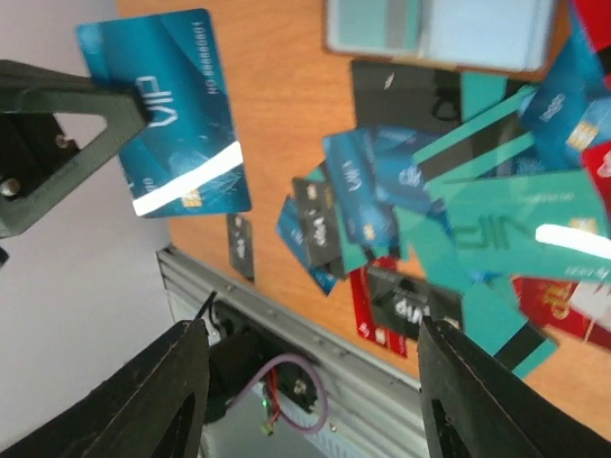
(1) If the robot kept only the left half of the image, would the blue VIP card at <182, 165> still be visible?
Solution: yes
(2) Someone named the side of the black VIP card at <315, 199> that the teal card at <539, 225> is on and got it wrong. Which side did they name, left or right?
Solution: left
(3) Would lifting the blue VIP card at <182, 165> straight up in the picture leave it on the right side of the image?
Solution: no
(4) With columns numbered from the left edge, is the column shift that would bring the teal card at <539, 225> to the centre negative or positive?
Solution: negative
